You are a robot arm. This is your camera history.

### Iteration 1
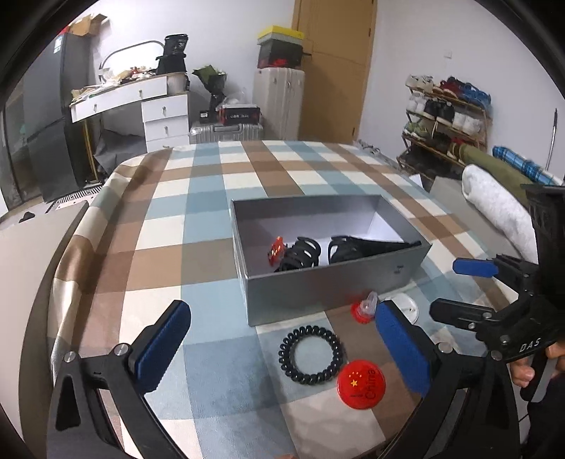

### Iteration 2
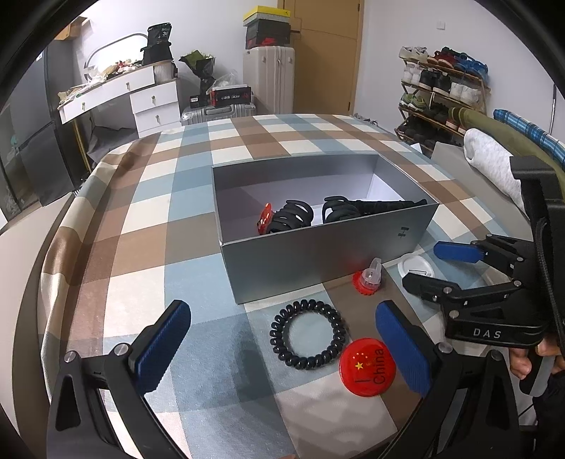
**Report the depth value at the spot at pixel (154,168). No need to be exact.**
32 cm

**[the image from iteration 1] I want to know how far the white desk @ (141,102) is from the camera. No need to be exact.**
104 cm

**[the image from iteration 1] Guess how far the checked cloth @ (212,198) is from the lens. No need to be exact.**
32 cm

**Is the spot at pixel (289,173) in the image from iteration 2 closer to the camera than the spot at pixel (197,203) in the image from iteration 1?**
Yes

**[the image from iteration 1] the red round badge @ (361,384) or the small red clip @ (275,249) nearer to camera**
The red round badge

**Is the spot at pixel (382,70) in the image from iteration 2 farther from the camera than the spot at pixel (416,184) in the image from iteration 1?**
Yes

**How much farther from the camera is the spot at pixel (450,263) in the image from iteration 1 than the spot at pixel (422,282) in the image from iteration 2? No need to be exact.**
12 cm

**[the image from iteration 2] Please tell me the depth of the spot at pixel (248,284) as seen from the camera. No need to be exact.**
14 cm

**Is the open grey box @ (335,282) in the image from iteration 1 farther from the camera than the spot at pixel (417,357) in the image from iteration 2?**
Yes

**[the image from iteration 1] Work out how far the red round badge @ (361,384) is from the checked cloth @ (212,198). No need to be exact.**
31 cm

